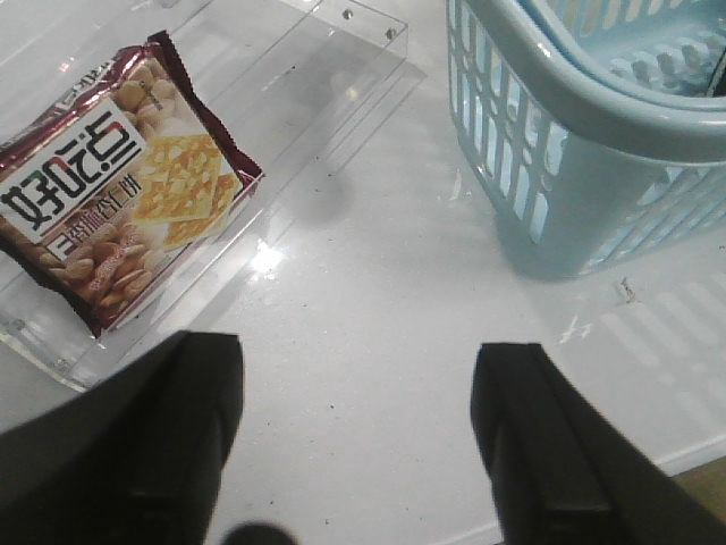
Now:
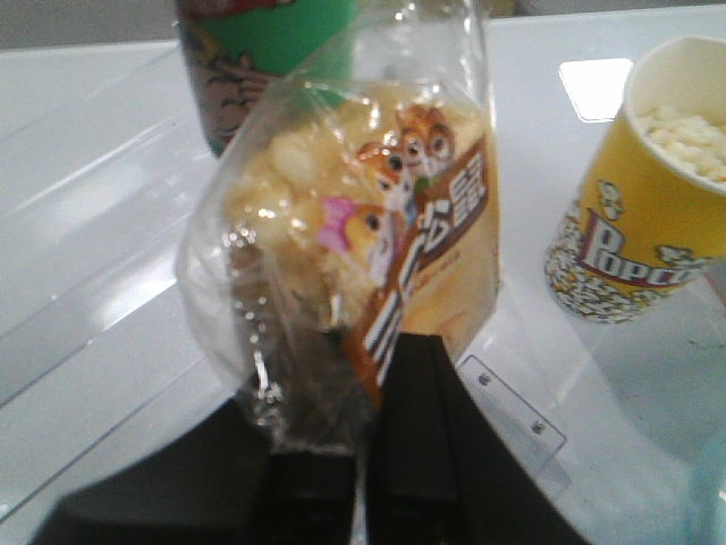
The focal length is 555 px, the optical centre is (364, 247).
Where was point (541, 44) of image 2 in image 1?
out of view
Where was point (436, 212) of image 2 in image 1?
out of view
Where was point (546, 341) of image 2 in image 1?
out of view
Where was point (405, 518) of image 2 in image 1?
out of view
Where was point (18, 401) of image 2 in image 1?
out of view
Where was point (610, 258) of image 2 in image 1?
out of view
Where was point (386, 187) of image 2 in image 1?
out of view
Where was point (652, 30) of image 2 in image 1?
out of view
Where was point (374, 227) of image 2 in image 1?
out of view
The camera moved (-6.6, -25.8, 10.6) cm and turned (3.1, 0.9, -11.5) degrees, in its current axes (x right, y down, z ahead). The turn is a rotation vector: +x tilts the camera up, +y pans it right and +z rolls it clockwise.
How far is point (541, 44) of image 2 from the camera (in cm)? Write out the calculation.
Same point in image 1: out of view, so can't triangulate
Depth ≈ 59.1 cm
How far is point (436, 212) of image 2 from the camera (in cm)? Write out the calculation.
Same point in image 1: out of view, so can't triangulate
Depth ≈ 12.5 cm
